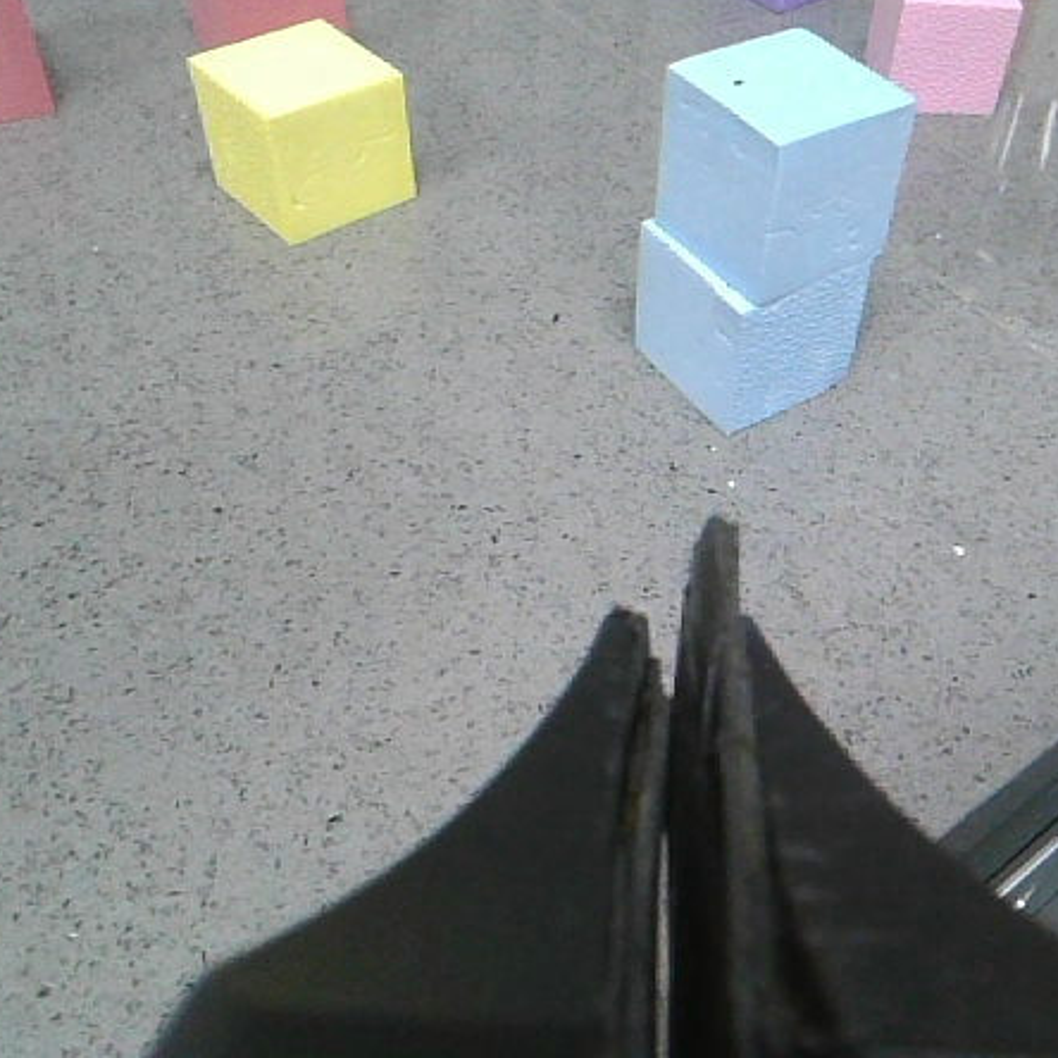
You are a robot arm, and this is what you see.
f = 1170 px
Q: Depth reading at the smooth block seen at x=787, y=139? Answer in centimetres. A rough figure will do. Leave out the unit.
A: 35
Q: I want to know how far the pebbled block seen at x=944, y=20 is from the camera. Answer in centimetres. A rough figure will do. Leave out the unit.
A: 58
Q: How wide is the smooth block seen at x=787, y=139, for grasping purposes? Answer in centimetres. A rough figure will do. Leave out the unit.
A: 8
